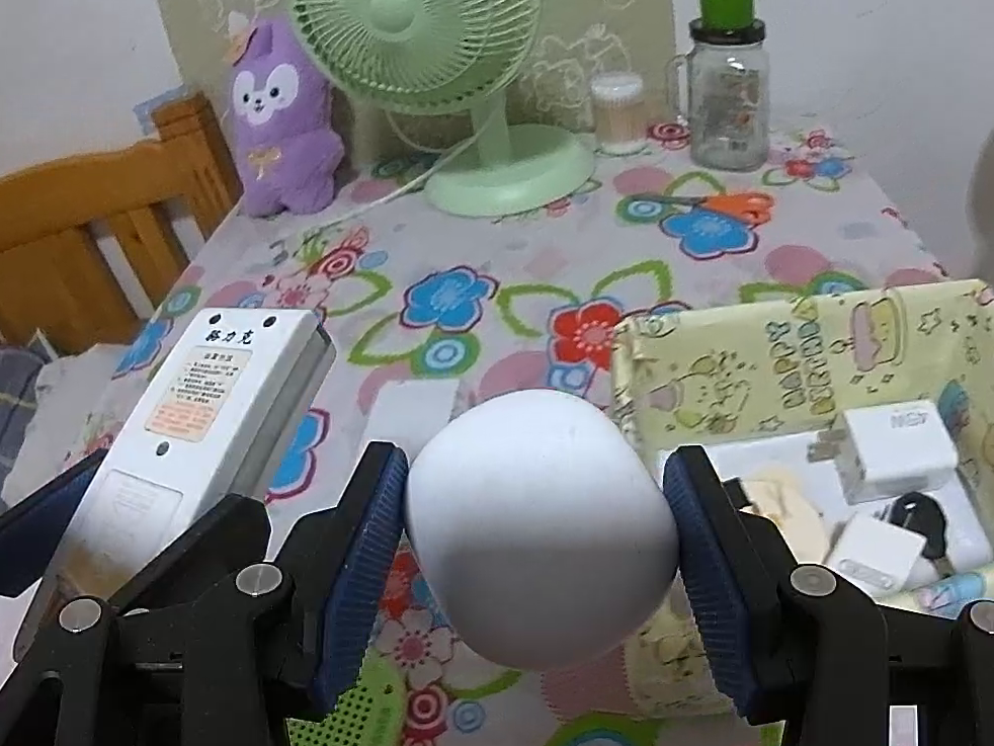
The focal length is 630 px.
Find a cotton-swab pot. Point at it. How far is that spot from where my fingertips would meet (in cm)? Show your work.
Where the fingertips would meet: pixel (541, 474), depth ≈ 12.9 cm
Cotton-swab pot: pixel (616, 114), depth ≈ 61.2 cm
Forward = object depth - fingertip depth = 61.2 - 12.9 = 48.3 cm
Right of the fingertips ≈ 8.1 cm
Down from the fingertips ≈ -22.8 cm
Straight-line distance = √(forward² + right² + down²) = √(48.3² + 8.1² + (-22.8)²) = 54.0 cm
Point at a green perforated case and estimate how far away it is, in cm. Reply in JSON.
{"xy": [348, 734], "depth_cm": 22.3}
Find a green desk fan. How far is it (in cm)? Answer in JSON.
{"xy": [419, 13], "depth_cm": 42.0}
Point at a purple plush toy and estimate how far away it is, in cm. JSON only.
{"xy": [282, 114], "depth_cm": 59.5}
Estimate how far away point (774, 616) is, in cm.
6.8
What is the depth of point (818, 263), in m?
0.44
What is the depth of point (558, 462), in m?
0.11
